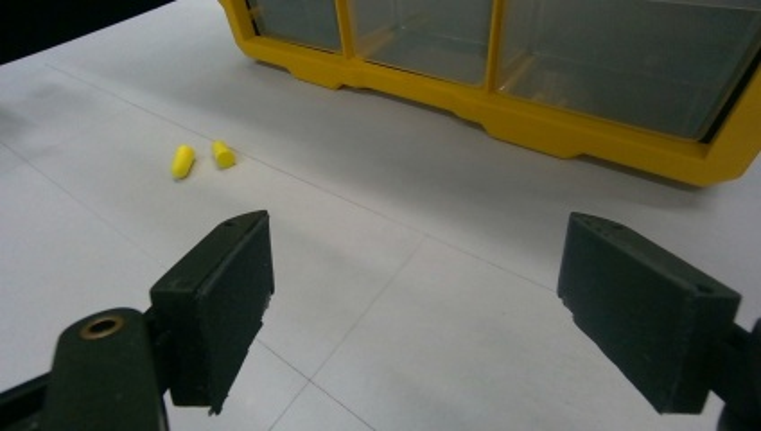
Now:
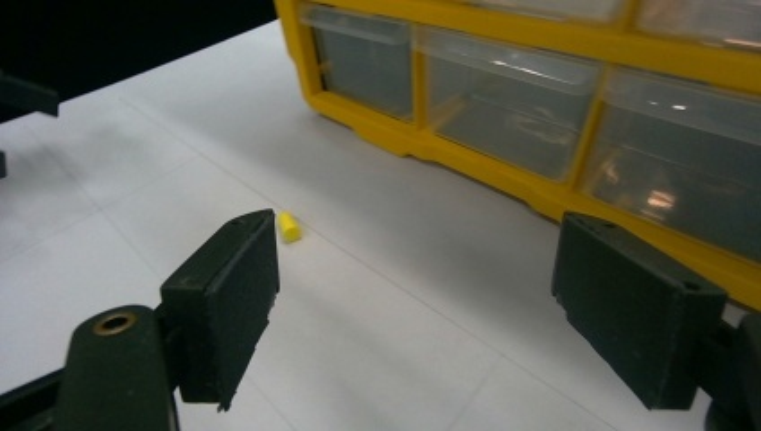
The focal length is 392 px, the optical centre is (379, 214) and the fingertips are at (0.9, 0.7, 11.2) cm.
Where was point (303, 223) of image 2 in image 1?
[238, 152]
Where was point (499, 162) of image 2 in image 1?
[425, 78]
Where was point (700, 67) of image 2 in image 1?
out of view
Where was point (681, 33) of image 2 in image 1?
out of view
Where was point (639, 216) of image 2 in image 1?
[554, 106]
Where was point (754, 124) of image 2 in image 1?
out of view
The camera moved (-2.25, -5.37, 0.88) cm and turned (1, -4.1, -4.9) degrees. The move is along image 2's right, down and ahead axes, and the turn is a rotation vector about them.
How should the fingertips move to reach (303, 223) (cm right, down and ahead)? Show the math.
Same point in image 1: (238, 152)
Lens distortion: small
Without the rotation = (238, 152) rotated by (-1, 4.1, 4.9) degrees = (275, 150)
Shift in y = 150 - 223 = -73 px
Pixels from centre = 150 - 214 = -64 px
Depth = (focal length * move down - pixels from centre * move ahead) / shift = (392 * (-5.37) - (-64) * 0.88) / (-73) = (-2105.04 - (-56.32)) / (-73) = -2048.72 / (-73) = 28.1 cm
Right of the camera = (x - centre x) * depth / focal length = (303 - 379) * 28.1 / 392 = -5.4 cm
Down from the camera = (y - centre y) * depth / focal length = (223 - 214) * 28.1 / 392 = 0.6 cm
From the fingertips = (right, down, depth) - fingertips = (-5.4, 0.6, 28.1) - (0.9, 0.7, 11.2) = (-6.3, -0.1, 16.9) cm
If I closed now, would that point be between the fingertips? no
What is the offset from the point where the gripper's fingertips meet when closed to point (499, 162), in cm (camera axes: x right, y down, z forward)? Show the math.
Same point in image 1: (425, 78)
Lens distortion: small
Without the rotation = (425, 78) rotated by (-1, 4.1, 4.9) degrees = (465, 90)
Shift in y = 90 - 162 = -72 px
Pixels from centre = 90 - 214 = -124 px
Depth = (focal length * move down - pixels from centre * move ahead) / shift = (392 * (-5.37) - (-124) * 0.88) / (-72) = (-2105.04 - (-109.12)) / (-72) = -1995.92 / (-72) = 27.7 cm
Right of the camera = (x - centre x) * depth / focal length = (499 - 379) * 27.7 / 392 = 8.5 cm
Down from the camera = (y - centre y) * depth / focal length = (162 - 214) * 27.7 / 392 = -3.7 cm
From the fingertips = (right, down, depth) - fingertips = (8.5, -3.7, 27.7) - (0.9, 0.7, 11.2) = (7.6, -4.4, 16.5) cm
If I closed now, would that point be between the fingertips? no
